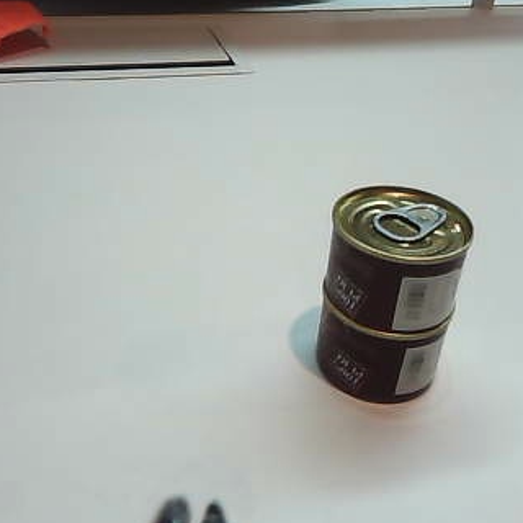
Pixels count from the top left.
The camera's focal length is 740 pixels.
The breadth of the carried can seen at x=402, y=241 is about 4.8cm.
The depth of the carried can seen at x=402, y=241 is 27.3cm.
